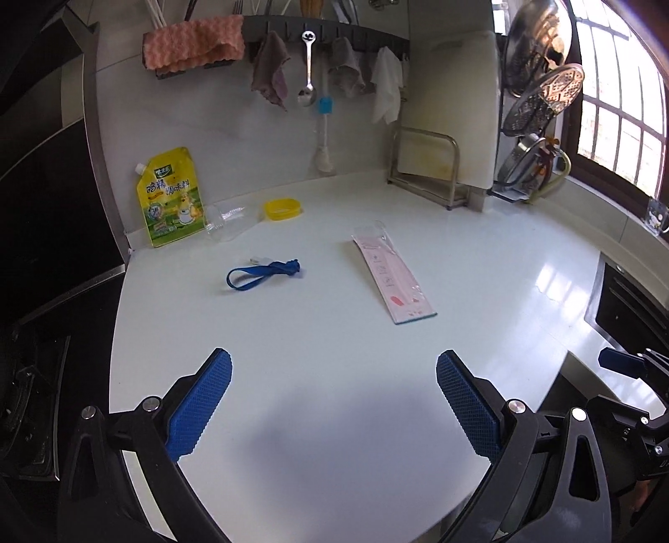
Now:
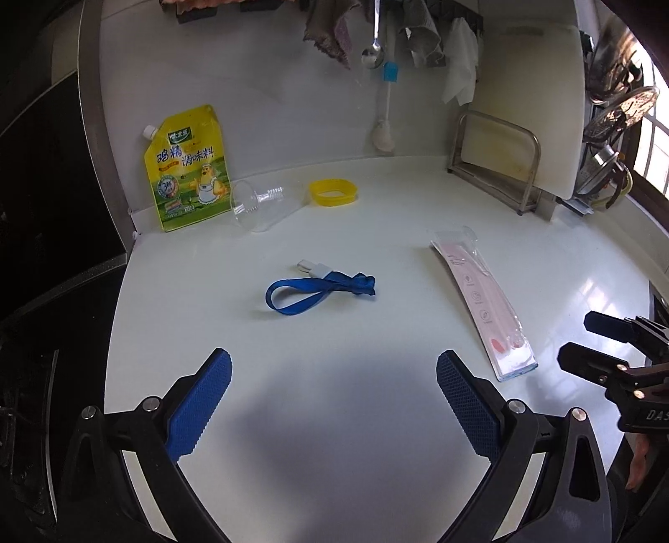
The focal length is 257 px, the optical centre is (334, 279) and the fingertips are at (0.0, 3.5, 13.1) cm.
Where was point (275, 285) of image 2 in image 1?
[232, 271]
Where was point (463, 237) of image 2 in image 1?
[376, 229]
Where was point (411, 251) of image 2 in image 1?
[337, 245]
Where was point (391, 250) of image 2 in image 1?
[321, 246]
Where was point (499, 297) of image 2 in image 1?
[402, 268]
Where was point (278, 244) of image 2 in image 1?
[238, 248]
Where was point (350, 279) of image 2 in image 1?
[284, 265]
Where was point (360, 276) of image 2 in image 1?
[291, 262]
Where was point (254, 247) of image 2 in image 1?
[221, 252]
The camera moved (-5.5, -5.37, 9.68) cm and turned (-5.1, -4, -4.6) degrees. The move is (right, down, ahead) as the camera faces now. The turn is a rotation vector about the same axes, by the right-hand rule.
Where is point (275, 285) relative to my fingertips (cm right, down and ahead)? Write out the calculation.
In image 1: (232, 271)
Lens distortion: small
Without the rotation = (232, 271) rotated by (5.1, 4, 4.6) degrees = (253, 241)
Shift in y = 241 - 285 = -44 px
Pixels from centre = 241 - 279 = -38 px
Depth = (focal length · move down - pixels from centre · move ahead) / shift = (257 · (-5.37) - (-38) · 9.68) / (-44) = (-1380.09 - (-367.84)) / (-44) = -1012.25 / (-44) = 23.0 cm
Right of the camera = (x - centre x) · depth / focal length = (275 - 334) · 23.0 / 257 = -5.3 cm
Down from the camera = (y - centre y) · depth / focal length = (285 - 279) · 23.0 / 257 = 0.5 cm
From the fingertips = (right, down, depth) - fingertips = (-5.3, 0.5, 23.0) - (0.0, 3.5, 13.1) = (-5.3, -3.0, 9.9) cm
Is that point where the fingertips would close? no
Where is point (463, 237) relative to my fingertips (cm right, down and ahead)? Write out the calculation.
In image 1: (376, 229)
Lens distortion: too large to triangulate
Depth by eye ≈ 30.0 cm
Right of the camera ≈ 16.7 cm
Down from the camera ≈ -5.5 cm
From the fingertips = (right, down, depth) - fingertips = (16.7, -5.5, 30.0) - (0.0, 3.5, 13.1) = (16.7, -9.0, 16.9) cm
Is that point where the fingertips would close? no
